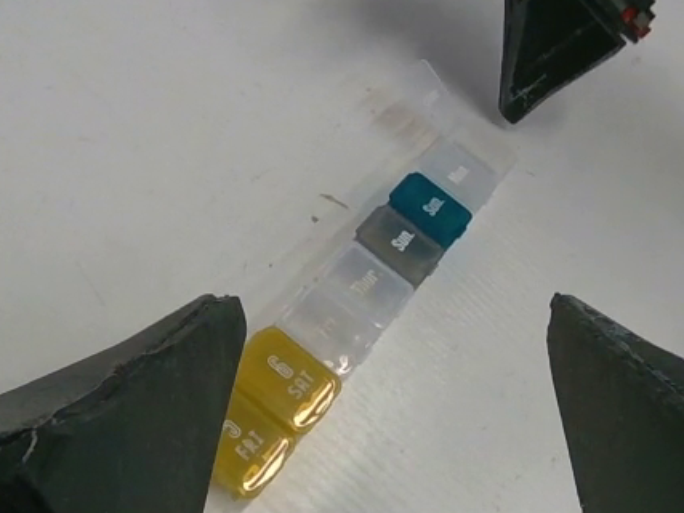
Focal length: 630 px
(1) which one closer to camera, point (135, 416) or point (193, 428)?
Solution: Going with point (135, 416).
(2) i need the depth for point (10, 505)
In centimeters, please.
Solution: I'd say 7 centimeters.
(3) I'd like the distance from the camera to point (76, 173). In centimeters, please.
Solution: Roughly 30 centimeters from the viewpoint.
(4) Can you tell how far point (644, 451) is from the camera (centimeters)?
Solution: 9 centimeters, roughly.
